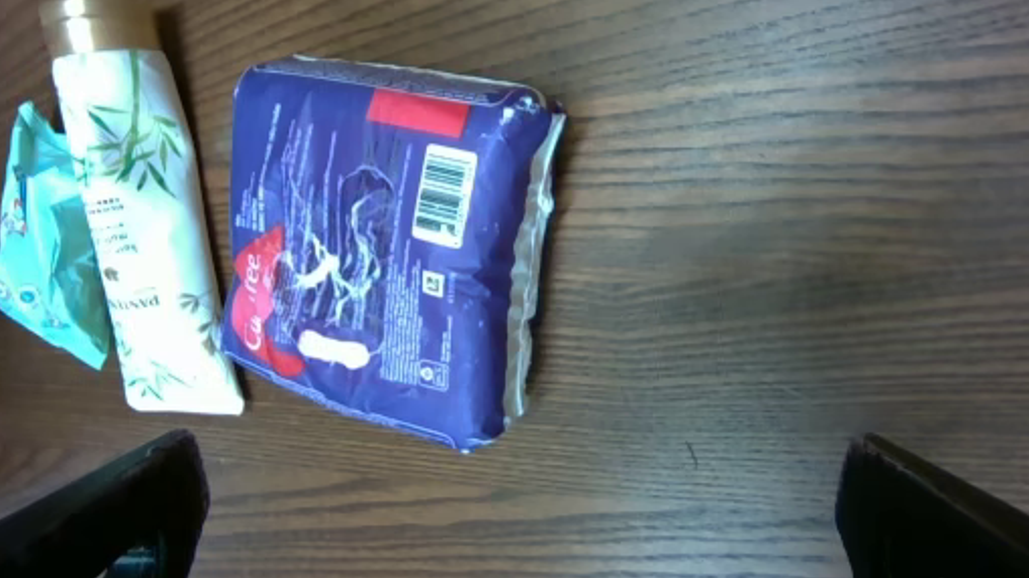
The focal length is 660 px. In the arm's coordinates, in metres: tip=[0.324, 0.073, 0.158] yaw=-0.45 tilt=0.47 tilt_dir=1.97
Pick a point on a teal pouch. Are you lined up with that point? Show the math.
Teal pouch: pixel (49, 294)
Going straight down, the gripper lands at: (680, 267)
Error right in the picture ≈ -0.326 m
Error up in the picture ≈ -0.033 m
Picture right, in the arm's axes = (cos(yaw), sin(yaw)) = (cos(-0.45), sin(-0.45)) = (0.900, -0.435)
Picture up, in the arm's axes = (-sin(yaw), cos(yaw)) = (0.435, 0.900)
Move = error right × picture right + error up × picture up = -0.326 × (0.900, -0.435) + (-0.033) × (0.435, 0.900) = (-0.308, 0.112) m
New position = tip + move = (0.324, 0.073) + (-0.308, 0.112) = (0.016, 0.185) m
Distance to move = √((-0.308)² + 0.112²) = 0.328 m
Lined up (within 0.02 m)? 0.328 ≥ 0.02, so no
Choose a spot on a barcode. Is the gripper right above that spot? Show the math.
Barcode: pixel (449, 162)
Going straight down, the gripper lands at: (680, 267)
Error right in the picture ≈ -0.071 m
Error up in the picture ≈ 0.040 m
Picture right, in the arm's axes = (cos(yaw), sin(yaw)) = (cos(-0.45), sin(-0.45)) = (0.900, -0.435)
Picture up, in the arm's axes = (-sin(yaw), cos(yaw)) = (0.435, 0.900)
Move = error right × picture right + error up × picture up = -0.071 × (0.900, -0.435) + 0.040 × (0.435, 0.900) = (-0.046, 0.067) m
New position = tip + move = (0.324, 0.073) + (-0.046, 0.067) = (0.278, 0.140) m
Distance to move = √((-0.046)² + 0.067²) = 0.081 m
Lined up (within 0.02 m)? 0.081 ≥ 0.02, so no
